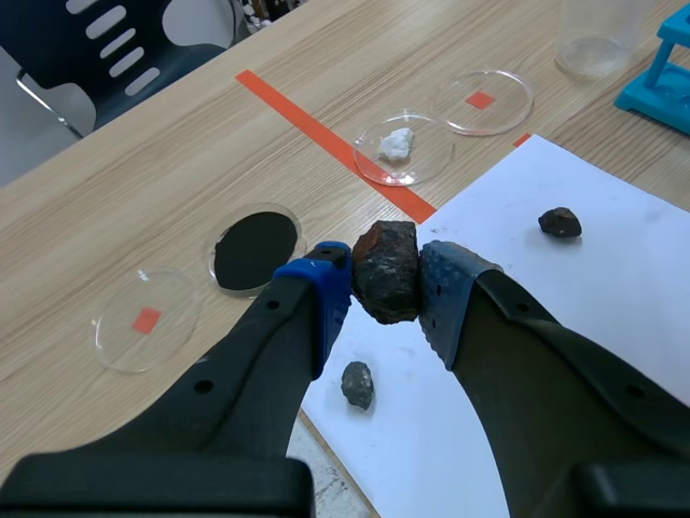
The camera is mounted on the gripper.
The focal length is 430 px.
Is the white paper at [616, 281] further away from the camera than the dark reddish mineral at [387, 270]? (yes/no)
yes
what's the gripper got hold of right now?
a dark, brownish rock
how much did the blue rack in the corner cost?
can't tell from a photo
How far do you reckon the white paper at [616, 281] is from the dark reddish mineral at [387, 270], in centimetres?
Roughly 22.6 cm in a straight line.
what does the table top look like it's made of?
wood or wood-look laminate
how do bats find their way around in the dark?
most of them use echolocation, making high-pitched sounds and listening for the echoes.
